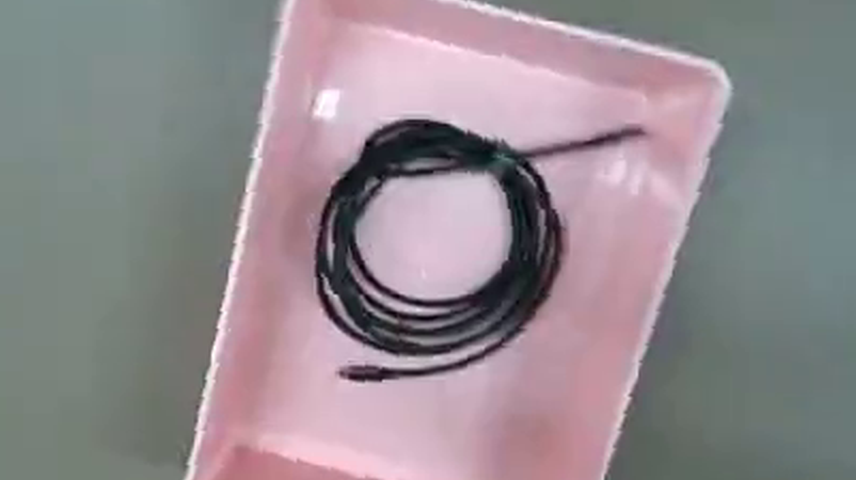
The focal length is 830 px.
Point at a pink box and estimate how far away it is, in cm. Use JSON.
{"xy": [466, 472], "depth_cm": 60.4}
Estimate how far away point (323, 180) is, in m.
0.566
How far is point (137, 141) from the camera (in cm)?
56.1
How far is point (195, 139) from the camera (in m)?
0.560
